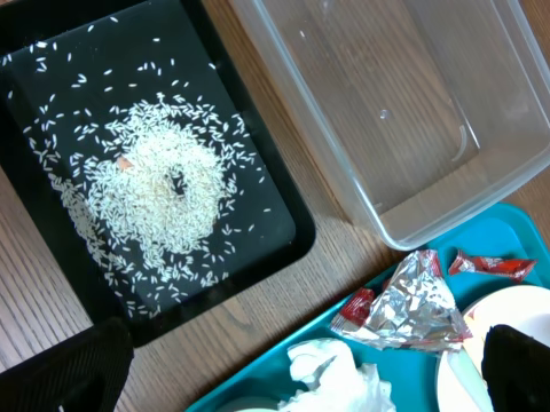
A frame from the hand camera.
required lateral move for the foil at pixel <413, 321>:
Right
the plate at pixel <517, 303> left-right relation to gripper:
Right
fingertips to the foil at pixel <413, 321> along approach axis:
18.2 cm
